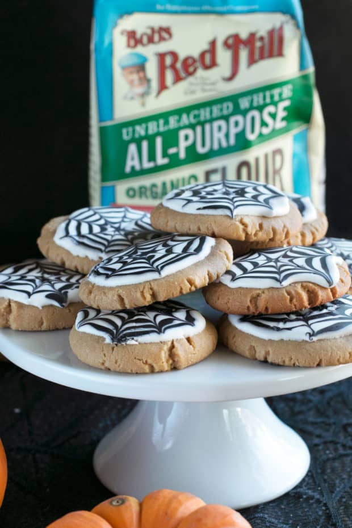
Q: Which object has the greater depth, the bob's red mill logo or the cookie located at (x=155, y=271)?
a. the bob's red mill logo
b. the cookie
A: a
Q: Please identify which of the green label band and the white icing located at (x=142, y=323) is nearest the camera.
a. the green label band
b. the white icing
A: b
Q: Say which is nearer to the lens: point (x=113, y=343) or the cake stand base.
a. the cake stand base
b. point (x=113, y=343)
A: b
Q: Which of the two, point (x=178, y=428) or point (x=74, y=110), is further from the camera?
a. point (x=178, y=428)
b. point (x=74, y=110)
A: b
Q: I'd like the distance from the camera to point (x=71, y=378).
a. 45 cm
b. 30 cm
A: a
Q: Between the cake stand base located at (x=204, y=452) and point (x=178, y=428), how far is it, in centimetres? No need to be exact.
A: 2 cm
